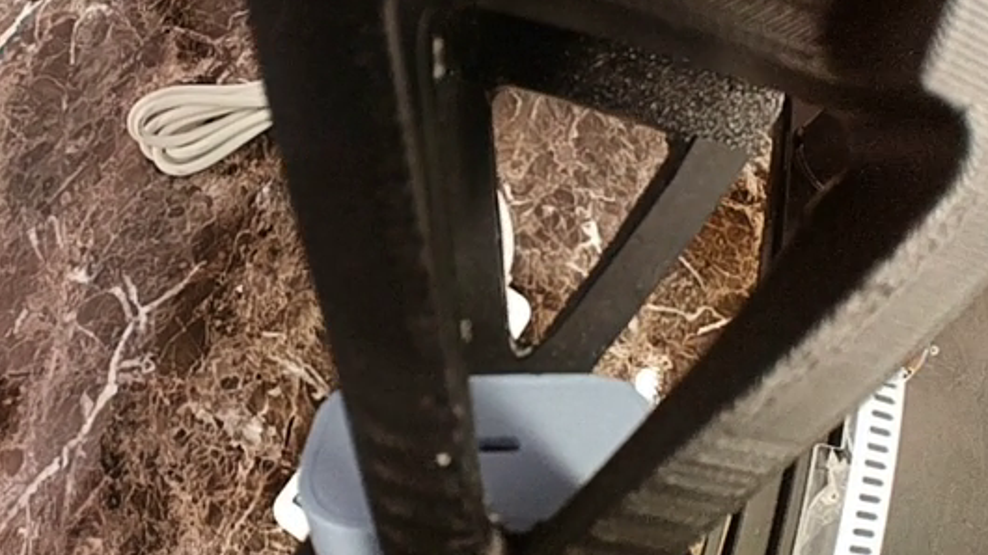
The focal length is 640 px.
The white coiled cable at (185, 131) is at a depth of 34.3 cm.
